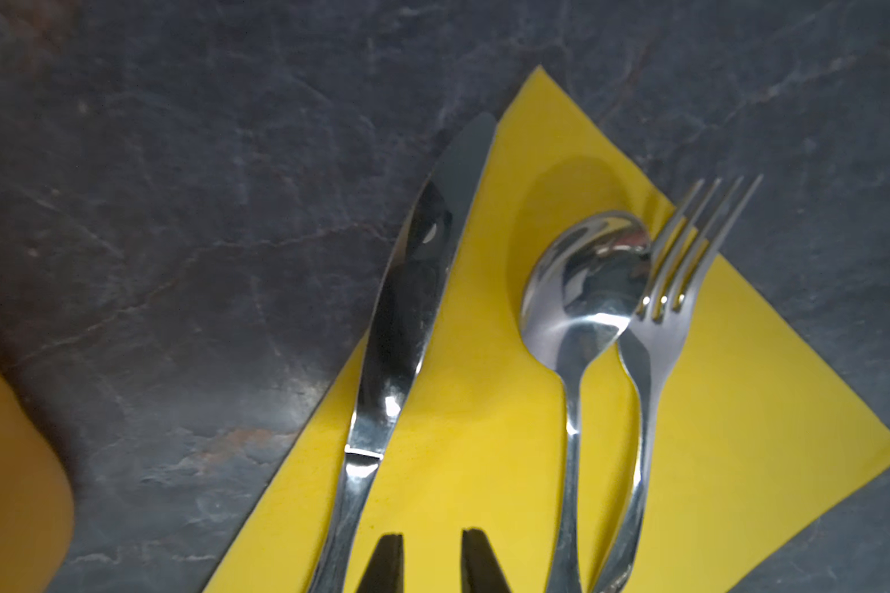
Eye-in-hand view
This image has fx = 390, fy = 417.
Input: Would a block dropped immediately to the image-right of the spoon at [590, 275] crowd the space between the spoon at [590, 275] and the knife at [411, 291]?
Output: no
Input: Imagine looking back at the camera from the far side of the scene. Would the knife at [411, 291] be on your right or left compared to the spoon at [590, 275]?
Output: right
